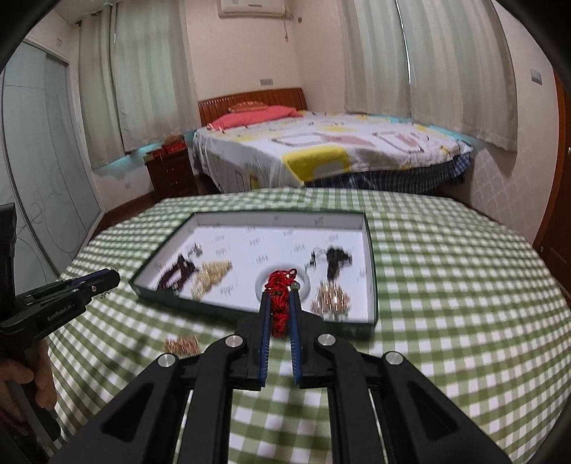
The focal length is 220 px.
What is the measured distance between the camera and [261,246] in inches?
13.96

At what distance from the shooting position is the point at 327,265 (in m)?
0.299

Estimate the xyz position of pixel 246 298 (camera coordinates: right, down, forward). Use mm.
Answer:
(-40, 68, 269)

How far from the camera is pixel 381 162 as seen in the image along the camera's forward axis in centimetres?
68.7

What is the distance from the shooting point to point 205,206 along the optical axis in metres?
0.514

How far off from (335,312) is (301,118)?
207.2 centimetres

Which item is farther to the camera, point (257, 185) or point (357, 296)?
point (257, 185)

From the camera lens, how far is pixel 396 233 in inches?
13.23

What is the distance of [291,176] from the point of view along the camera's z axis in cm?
56.6

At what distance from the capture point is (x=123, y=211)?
6.770ft

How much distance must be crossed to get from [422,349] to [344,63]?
8.244 ft

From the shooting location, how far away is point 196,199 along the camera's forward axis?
64.2cm

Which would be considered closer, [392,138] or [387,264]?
[387,264]

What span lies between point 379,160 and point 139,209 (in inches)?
91.05

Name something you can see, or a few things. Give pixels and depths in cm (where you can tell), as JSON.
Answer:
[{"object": "red cord charm", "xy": [280, 303]}, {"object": "green checked tablecloth", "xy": [446, 286], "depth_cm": 23.0}]

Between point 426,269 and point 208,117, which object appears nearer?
point 426,269

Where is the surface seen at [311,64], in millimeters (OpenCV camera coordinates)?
(405, -2234, 2008)

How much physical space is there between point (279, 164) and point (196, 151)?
6.328 feet
